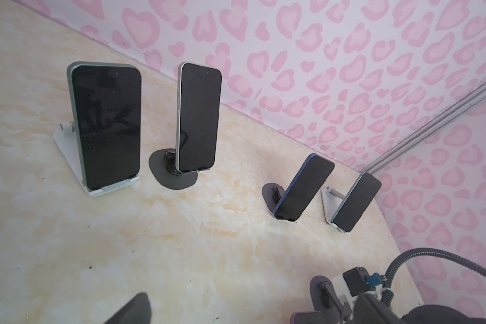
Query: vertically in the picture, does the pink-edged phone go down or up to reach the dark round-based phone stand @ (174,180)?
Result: up
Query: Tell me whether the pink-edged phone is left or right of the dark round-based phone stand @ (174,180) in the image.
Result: right
